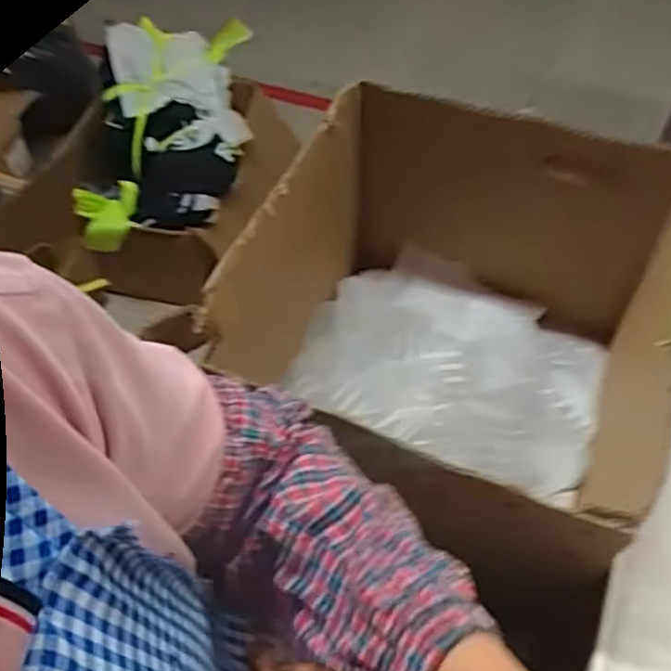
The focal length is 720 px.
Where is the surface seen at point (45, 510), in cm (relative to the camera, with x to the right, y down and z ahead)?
(-9.4, 5.7, 23.0)

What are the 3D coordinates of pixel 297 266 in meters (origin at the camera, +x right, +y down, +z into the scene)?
(-0.053, -0.096, 1.004)

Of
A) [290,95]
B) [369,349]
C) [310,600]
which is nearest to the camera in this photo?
[310,600]

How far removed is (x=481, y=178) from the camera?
0.78 meters

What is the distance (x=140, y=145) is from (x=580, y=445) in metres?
1.20

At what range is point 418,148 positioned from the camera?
0.77 metres

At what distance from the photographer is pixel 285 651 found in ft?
1.50

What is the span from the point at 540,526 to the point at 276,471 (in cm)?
20.9

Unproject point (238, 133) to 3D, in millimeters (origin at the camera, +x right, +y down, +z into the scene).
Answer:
(-207, -429, 1522)

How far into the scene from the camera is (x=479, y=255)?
35.09 inches

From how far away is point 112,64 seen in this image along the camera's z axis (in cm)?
161.4

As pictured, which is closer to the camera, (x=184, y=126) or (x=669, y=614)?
(x=669, y=614)

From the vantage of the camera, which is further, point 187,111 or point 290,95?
point 290,95

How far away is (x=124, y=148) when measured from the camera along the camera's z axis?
164.4 cm

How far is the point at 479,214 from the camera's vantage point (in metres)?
0.83

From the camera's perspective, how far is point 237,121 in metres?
1.54

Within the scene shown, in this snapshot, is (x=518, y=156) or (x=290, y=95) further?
(x=290, y=95)

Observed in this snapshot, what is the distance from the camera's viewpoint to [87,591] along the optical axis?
24.5 centimetres

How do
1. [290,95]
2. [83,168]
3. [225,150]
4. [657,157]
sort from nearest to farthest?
[657,157], [225,150], [83,168], [290,95]

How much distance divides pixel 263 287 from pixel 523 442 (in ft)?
1.48

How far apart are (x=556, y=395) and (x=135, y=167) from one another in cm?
115.5

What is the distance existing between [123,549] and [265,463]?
0.355ft

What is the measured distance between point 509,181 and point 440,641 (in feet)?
1.91
